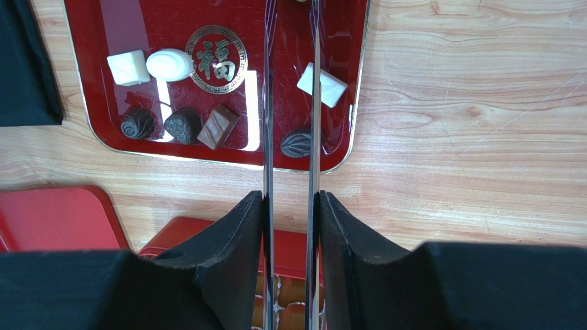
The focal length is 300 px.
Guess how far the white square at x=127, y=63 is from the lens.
24.7cm
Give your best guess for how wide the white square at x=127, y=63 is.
2.8cm
